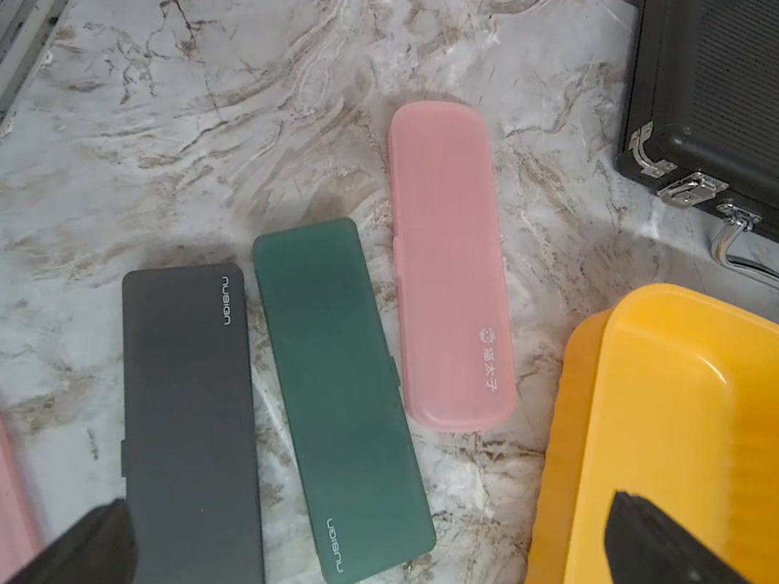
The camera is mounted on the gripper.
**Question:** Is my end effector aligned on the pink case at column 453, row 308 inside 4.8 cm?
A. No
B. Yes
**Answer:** A.

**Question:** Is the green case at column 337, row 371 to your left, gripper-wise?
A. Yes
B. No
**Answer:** A.

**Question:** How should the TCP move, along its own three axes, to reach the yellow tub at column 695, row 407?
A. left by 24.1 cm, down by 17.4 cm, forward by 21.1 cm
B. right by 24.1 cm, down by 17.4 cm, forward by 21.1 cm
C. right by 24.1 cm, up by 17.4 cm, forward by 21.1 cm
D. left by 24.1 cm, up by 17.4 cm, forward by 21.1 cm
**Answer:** B.

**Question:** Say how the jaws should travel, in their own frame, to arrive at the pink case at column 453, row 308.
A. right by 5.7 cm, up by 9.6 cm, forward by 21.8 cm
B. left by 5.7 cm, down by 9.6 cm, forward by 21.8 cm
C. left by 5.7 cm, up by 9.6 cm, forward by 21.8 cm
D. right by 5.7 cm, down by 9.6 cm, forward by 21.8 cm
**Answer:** D.

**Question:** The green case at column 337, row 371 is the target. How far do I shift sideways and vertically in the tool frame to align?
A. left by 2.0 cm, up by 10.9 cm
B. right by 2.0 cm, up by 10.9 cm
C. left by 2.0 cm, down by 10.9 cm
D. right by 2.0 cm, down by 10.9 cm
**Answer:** C.

